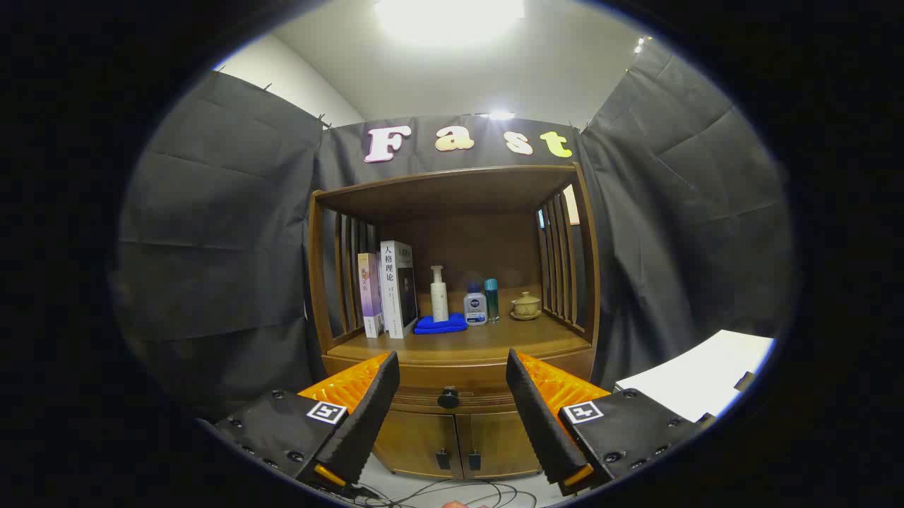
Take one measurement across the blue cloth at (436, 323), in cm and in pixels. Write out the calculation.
Real size ≈ 12.5 cm
Edge pixels: (415, 326), (464, 321)
Apparent size = √((464 - 415)² + (326 - 321)²) = 49 px
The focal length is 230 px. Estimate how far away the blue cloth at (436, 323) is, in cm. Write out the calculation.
Distance = focal length · real size / apparent size = 230 · 12.5 / 49 = 58.7 cm
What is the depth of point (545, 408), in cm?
7.3
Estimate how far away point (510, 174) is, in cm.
41.6
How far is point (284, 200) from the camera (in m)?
0.856
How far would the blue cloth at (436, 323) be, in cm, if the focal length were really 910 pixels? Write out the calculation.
Distance = focal length · real size / apparent size = 910 · 12.5 / 49 = 232.1 cm
